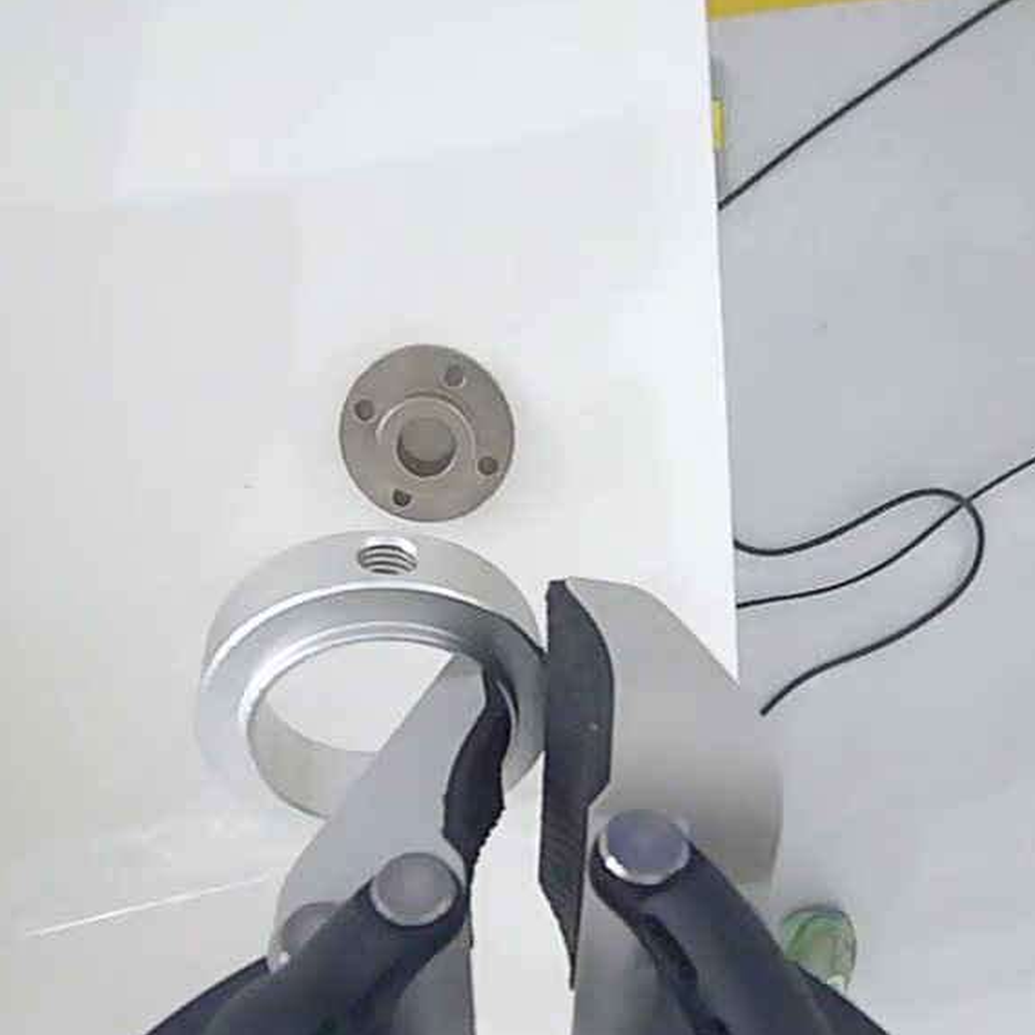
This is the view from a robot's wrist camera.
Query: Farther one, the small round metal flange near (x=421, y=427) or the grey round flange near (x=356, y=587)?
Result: small round metal flange
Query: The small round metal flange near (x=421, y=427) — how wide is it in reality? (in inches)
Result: 2.1
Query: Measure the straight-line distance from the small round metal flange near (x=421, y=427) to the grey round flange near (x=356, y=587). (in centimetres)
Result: 16.6
